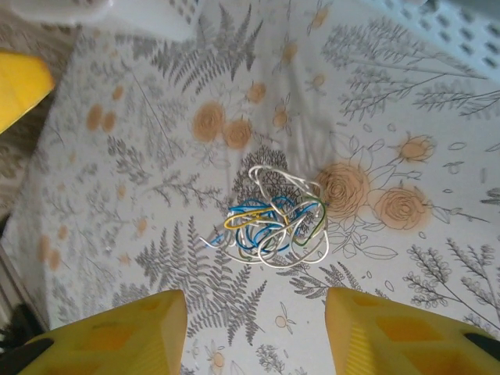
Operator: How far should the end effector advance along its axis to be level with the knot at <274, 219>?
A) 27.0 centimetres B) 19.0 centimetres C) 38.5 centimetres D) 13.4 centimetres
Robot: D)
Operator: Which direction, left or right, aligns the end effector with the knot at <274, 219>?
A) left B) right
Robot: B)
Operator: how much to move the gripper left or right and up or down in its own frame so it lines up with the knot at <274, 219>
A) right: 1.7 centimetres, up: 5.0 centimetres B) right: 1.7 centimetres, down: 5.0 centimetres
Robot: B)
